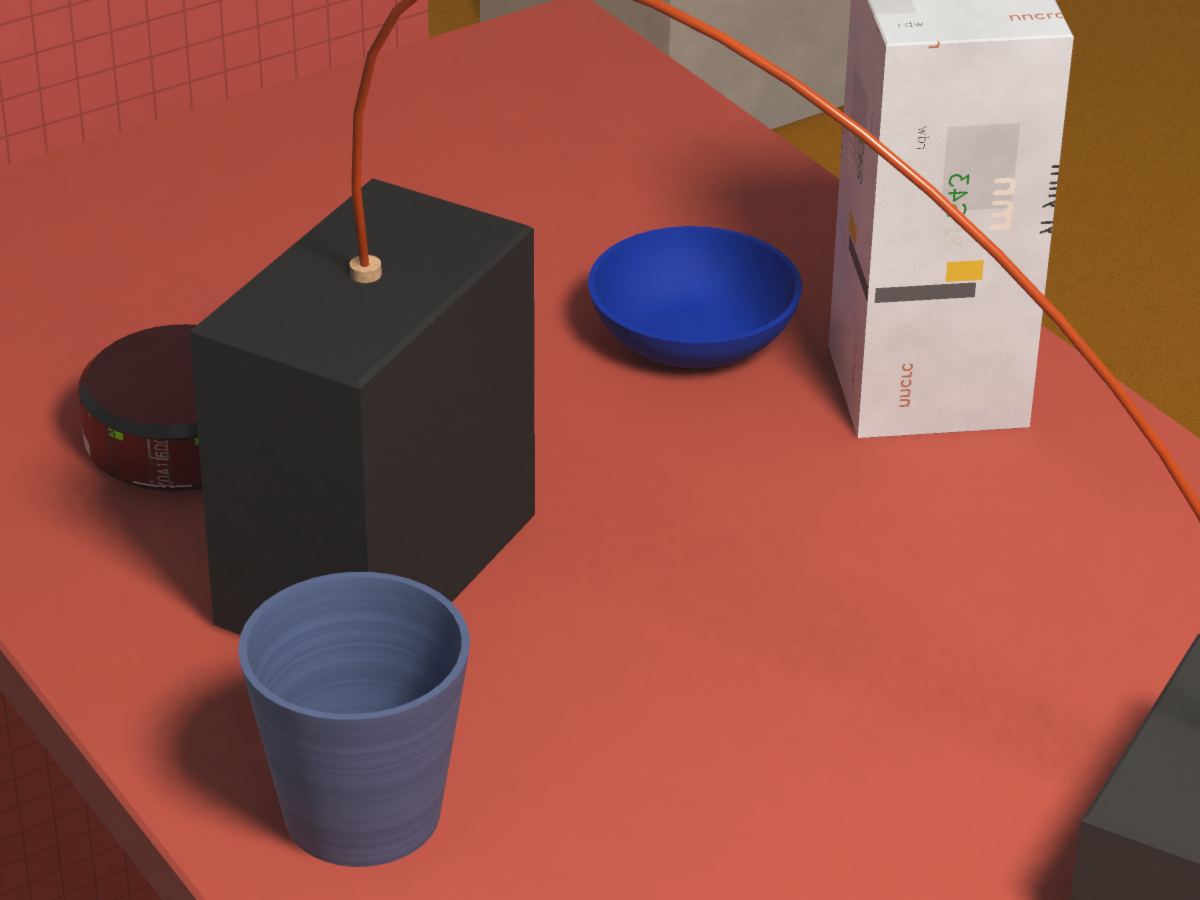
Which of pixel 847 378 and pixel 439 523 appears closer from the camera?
pixel 439 523

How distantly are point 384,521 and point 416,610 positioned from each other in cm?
5.4

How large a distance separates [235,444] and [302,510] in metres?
0.036

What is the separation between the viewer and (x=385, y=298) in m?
1.184

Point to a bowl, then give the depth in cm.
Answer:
[694, 294], 144.7 cm

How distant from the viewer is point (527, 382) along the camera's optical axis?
1.267m

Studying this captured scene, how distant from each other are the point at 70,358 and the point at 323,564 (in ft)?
0.864

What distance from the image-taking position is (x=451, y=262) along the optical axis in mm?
1205

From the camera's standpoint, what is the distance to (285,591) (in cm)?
114.1

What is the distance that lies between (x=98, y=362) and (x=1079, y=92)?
2.232 meters

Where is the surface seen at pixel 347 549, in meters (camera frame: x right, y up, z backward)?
(-0.097, -0.038, -1.188)

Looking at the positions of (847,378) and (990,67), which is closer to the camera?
(990,67)

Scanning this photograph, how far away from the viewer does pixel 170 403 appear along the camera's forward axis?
4.332 feet

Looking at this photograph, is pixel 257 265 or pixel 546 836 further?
pixel 257 265

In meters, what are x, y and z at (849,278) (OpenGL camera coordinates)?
(0.110, 0.076, -1.359)

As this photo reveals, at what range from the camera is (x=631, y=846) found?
115.3 cm

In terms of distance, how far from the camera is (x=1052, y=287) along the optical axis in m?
3.096

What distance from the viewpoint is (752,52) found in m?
1.017
